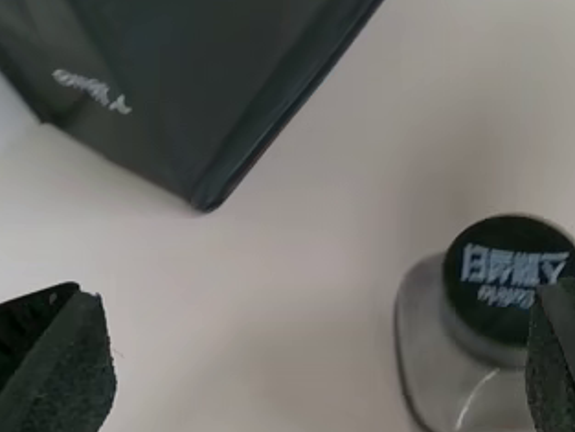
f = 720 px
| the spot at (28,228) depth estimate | 41.2 centimeters |
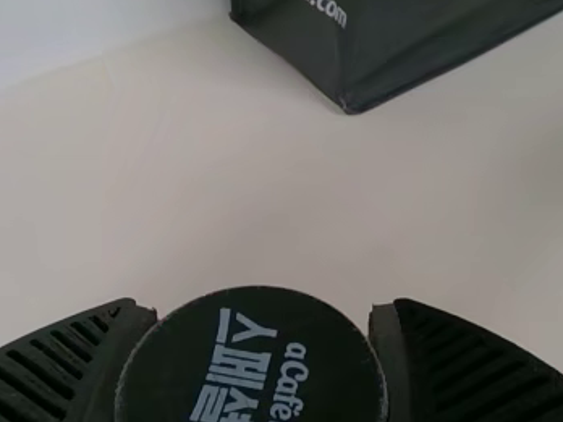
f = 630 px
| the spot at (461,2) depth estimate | 41.3 centimeters |
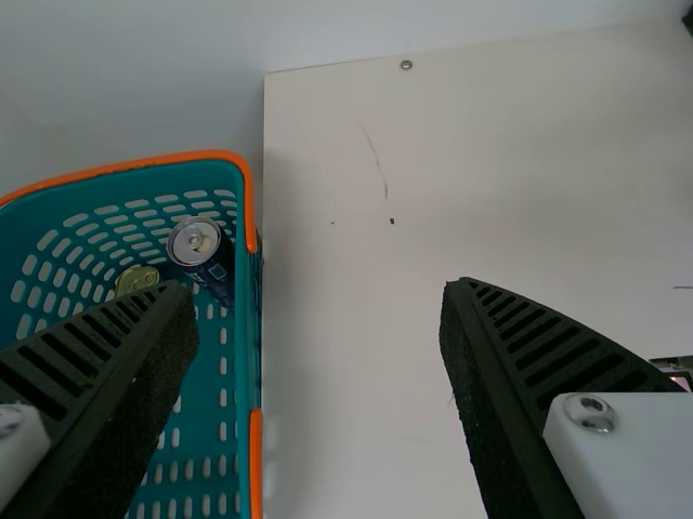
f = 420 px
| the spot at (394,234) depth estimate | 40.3 centimeters |
